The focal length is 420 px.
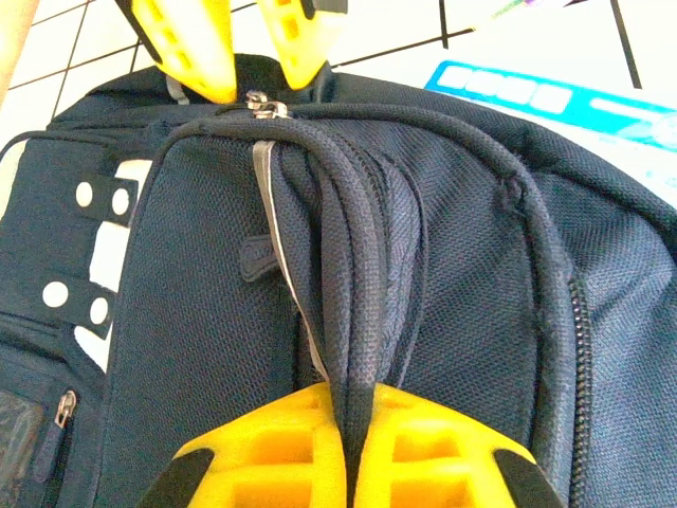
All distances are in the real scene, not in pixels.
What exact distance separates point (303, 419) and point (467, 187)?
0.108 meters

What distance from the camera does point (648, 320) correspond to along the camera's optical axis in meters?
0.151

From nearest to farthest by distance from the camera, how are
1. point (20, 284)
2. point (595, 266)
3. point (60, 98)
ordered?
point (595, 266)
point (20, 284)
point (60, 98)

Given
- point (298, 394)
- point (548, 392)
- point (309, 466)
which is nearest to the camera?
point (309, 466)

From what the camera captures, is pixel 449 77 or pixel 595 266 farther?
pixel 449 77

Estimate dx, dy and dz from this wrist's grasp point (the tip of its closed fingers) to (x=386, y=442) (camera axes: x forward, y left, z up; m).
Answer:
(-0.026, -0.007, 0.004)

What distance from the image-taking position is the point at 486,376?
0.425 feet

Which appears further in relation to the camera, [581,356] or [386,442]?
[581,356]

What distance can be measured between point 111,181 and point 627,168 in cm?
27.7

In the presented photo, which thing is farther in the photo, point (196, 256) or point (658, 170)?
point (658, 170)

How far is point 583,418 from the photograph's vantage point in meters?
0.121

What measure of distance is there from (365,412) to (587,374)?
0.280 ft

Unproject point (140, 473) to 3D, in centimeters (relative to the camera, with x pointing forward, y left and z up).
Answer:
(16.7, 7.9, -8.7)

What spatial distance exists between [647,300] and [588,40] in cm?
17.8

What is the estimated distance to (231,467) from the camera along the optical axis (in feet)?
0.198

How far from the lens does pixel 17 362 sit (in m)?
0.244

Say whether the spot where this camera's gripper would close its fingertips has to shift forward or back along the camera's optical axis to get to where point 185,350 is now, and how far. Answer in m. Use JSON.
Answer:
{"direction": "forward", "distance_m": 0.063}

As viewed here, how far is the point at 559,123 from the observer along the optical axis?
23.7 cm

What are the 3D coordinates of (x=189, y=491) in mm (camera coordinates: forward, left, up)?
(55, 19, -31)

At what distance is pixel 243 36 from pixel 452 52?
190 mm

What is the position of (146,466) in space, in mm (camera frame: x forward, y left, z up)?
(165, 76, -84)

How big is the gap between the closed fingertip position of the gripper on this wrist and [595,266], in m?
0.113

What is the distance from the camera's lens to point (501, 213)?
5.71 inches

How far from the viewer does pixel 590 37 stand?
0.249 metres

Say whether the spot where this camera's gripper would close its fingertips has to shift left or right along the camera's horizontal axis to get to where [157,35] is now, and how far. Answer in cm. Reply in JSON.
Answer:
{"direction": "left", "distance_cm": 8.7}

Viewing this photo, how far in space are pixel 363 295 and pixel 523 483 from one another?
0.040m

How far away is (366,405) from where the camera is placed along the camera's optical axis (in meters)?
0.075
